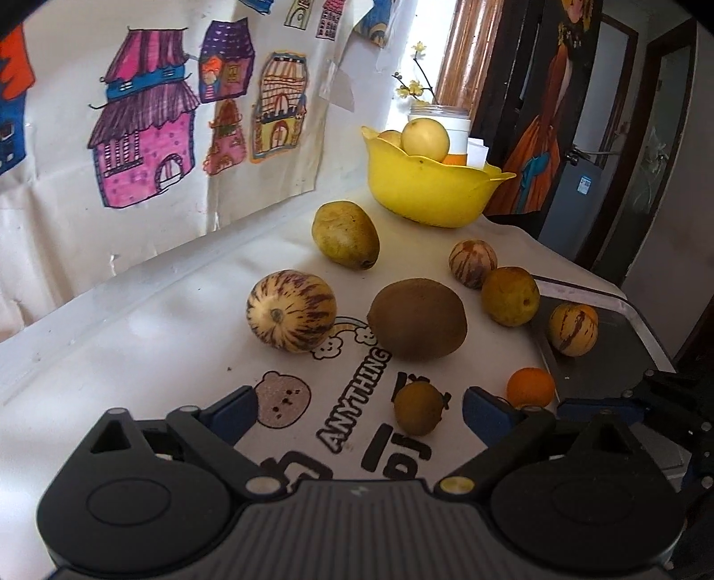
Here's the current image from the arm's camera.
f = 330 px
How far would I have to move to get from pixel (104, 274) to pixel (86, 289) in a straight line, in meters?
0.016 meters.
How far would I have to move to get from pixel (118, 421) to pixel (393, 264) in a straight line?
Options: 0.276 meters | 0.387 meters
0.276 meters
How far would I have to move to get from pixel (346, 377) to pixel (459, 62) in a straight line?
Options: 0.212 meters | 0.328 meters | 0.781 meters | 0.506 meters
0.506 meters
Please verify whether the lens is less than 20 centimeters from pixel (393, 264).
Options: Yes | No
No
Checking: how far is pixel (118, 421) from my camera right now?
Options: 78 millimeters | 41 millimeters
78 millimeters
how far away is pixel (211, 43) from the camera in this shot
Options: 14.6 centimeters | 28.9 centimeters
14.6 centimeters
